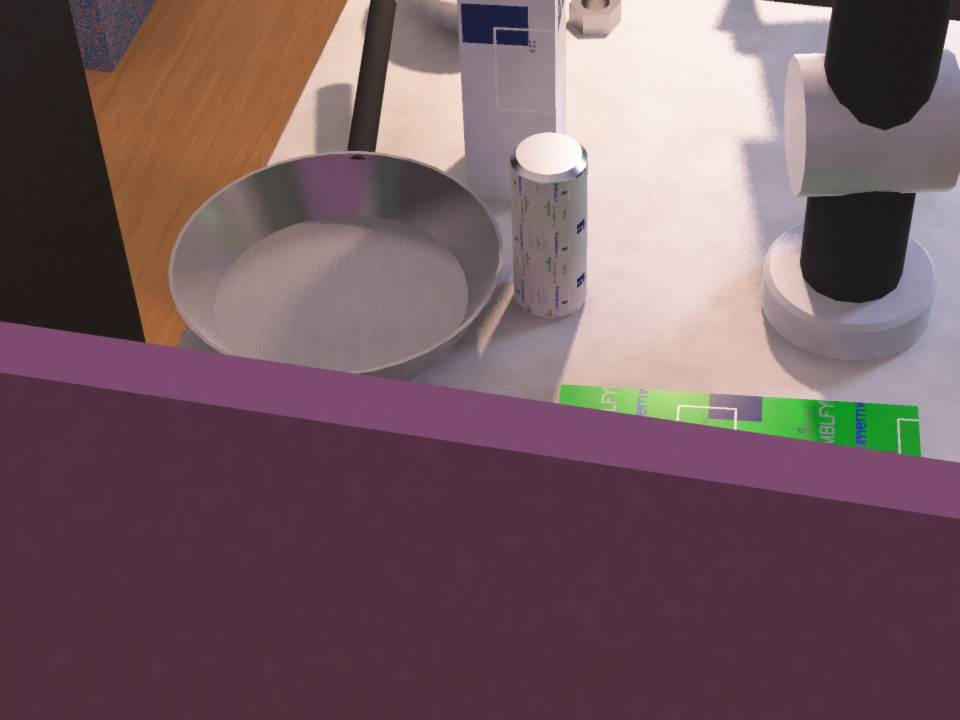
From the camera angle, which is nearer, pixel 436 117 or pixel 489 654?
pixel 489 654

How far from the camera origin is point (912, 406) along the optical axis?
1.264 m

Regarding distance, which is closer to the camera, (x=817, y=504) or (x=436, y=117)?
(x=817, y=504)

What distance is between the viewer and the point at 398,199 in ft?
4.708

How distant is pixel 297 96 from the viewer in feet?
9.680

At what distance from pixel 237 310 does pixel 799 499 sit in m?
0.911

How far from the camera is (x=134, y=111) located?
2.938 meters

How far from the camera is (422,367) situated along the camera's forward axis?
1314 millimetres

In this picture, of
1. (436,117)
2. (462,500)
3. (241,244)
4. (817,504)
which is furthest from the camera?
(436,117)

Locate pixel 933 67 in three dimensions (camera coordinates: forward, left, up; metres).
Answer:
(1.177, -0.283, 0.182)

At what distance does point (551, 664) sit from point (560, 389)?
70.5cm

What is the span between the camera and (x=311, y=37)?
3.060 m

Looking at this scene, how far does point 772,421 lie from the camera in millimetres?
1259

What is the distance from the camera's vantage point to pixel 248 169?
282.8cm

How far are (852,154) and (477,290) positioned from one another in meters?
0.297

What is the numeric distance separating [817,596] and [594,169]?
971 millimetres

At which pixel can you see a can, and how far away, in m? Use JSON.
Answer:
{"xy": [549, 224], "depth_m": 1.295}

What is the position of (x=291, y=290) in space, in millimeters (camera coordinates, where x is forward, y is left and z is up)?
(1389, 139, 51)

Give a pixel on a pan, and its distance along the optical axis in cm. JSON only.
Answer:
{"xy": [340, 252], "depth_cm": 141.6}
